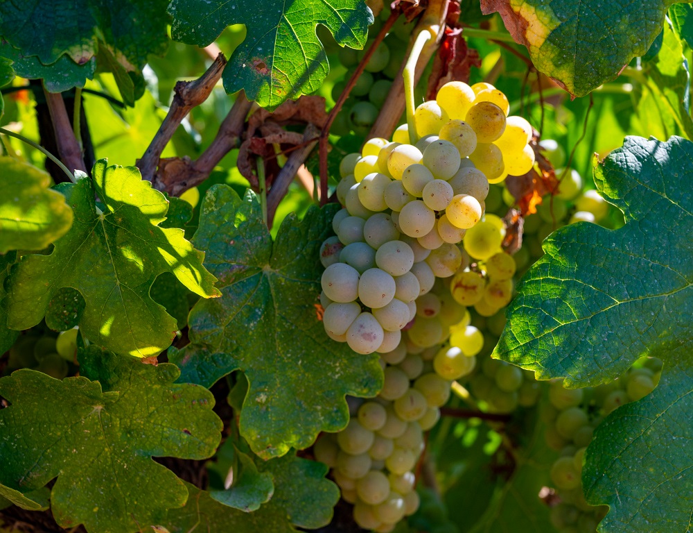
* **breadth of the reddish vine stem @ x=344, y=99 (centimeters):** 0.3
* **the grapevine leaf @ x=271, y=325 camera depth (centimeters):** 38.1
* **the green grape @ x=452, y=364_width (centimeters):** 1.7
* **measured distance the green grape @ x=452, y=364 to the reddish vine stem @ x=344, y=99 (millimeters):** 119
